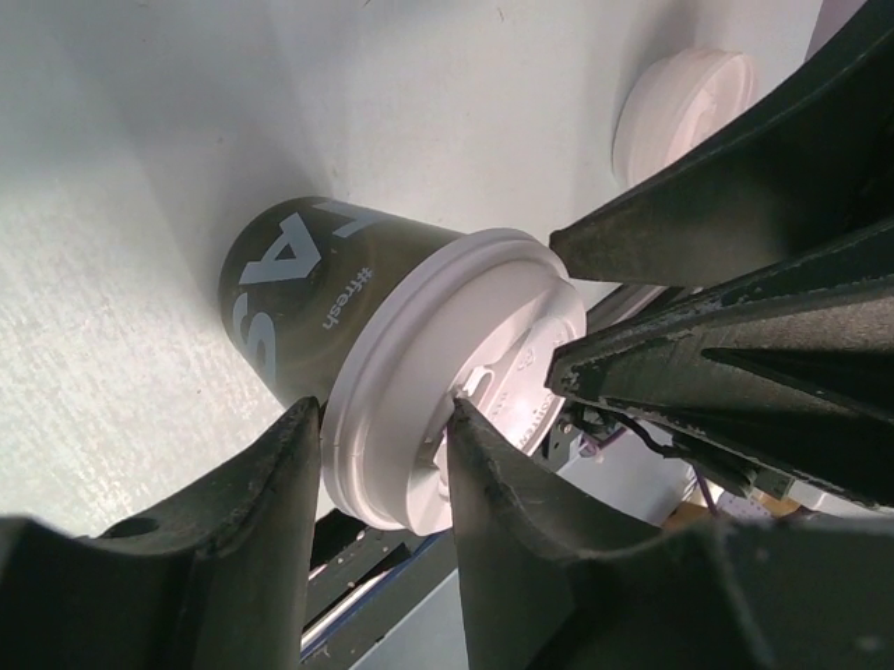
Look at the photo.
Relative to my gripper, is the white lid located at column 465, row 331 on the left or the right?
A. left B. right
B
